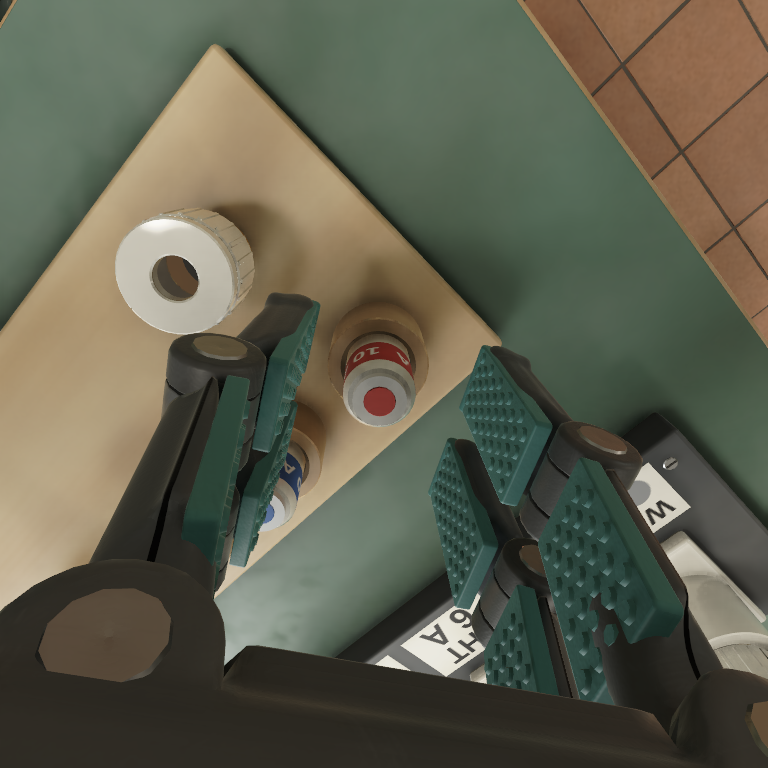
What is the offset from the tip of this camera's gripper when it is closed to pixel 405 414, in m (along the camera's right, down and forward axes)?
(0.008, -0.003, 0.024)

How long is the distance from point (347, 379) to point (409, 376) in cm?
1.8

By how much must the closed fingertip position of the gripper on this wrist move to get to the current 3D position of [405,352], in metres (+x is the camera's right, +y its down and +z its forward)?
(0.008, -0.023, 0.039)

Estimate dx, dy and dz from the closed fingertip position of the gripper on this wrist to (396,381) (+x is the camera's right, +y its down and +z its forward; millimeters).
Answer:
(5, -13, 16)

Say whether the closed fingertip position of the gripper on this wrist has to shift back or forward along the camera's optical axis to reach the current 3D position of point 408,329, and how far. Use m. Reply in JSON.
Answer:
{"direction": "forward", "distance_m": 0.039}

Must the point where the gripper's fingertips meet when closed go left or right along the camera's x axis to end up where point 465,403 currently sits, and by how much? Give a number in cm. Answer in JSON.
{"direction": "right", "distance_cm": 2.4}

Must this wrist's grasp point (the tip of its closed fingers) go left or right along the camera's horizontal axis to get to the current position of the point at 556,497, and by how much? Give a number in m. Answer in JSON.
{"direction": "right", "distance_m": 0.033}

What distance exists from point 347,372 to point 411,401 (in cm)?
2.2

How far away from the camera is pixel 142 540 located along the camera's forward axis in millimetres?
50

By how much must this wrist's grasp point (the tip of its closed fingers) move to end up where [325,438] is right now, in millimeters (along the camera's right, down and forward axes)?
(-23, 9, 76)

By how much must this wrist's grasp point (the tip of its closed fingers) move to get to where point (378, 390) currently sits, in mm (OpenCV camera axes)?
(-1, -11, 17)

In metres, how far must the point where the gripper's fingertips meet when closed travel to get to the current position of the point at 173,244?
0.077

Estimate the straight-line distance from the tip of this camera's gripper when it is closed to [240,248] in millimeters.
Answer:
72

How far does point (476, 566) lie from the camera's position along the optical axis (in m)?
0.110

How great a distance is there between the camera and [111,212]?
0.562 ft

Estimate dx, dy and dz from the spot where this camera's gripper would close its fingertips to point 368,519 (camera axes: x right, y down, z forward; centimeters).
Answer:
(-0.6, 5.1, 10.8)

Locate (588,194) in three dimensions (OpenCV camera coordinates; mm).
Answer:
(74, -69, 181)

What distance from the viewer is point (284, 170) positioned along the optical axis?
16.7cm

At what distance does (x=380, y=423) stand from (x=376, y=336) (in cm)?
3.3

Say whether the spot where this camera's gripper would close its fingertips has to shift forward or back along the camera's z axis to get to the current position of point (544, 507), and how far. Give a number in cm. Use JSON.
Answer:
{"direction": "back", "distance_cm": 3.4}
